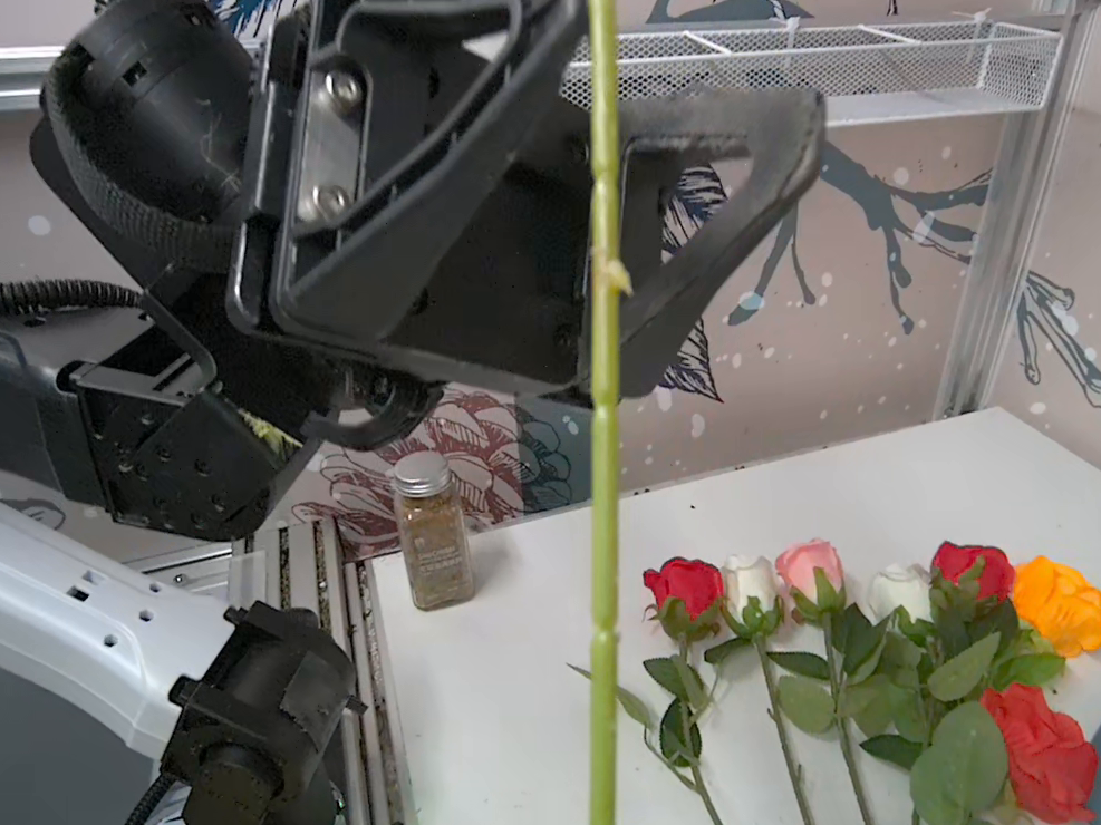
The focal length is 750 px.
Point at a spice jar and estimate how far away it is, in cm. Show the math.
Position in the image: (431, 545)
Opposite edges: (416, 455), (447, 607)
Apparent span = √((447 - 416)² + (607 - 455)²) = 155 px
Real span ≈ 11.9 cm
Distance from the camera = focal length · real span / apparent span = 750 · 11.9 / 155 = 57.6 cm
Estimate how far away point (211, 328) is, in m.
0.251
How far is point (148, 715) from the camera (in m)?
0.342
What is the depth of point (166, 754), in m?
0.347
